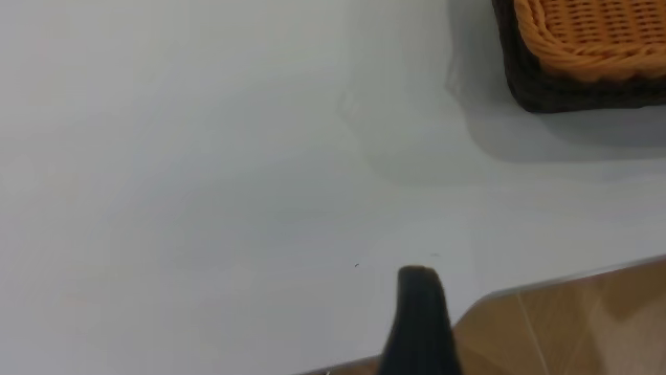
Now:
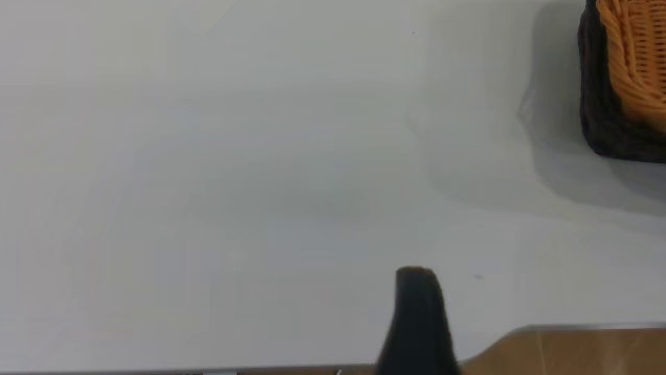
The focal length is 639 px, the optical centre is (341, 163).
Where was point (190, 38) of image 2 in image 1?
[103, 70]
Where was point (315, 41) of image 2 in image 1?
[233, 50]
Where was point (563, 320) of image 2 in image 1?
[524, 281]
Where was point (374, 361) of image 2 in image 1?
[348, 360]
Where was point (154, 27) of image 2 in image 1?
[64, 65]
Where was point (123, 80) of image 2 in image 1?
[41, 126]
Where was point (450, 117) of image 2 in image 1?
[381, 103]
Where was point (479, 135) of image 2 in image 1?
[412, 115]
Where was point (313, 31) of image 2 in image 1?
[229, 41]
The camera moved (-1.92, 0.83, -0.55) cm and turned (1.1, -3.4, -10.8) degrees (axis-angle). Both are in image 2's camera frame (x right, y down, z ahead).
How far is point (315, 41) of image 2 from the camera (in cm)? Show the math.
Same point in image 1: (233, 50)
Lens distortion: small
With the camera's turn undone = (233, 50) rotated by (-1.1, 3.4, 10.8) degrees = (293, 49)
Disparity in x = 293 - 315 = -22 px
Pixels from centre = 293 - 341 = -48 px
Depth = (focal length × move right - pixels from centre × move ahead) / disparity = (639 × (-1.92) - (-48) × (-0.55)) / (-22) = (-1226.88 - 26.4) / (-22) = -1253.28 / (-22) = 57.0 cm
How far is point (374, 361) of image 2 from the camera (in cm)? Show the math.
Same point in image 1: (348, 360)
Lens distortion: small
With the camera's turn undone = (348, 360) rotated by (-1.1, 3.4, 10.8) degrees = (347, 375)
Disparity in x = 347 - 374 = -27 px
Pixels from centre = 347 - 341 = 6 px
Depth = (focal length × move right - pixels from centre × move ahead) / disparity = (639 × (-1.92) - 6 × (-0.55)) / (-27) = (-1226.88 - (-3.3)) / (-27) = -1223.58 / (-27) = 45.3 cm
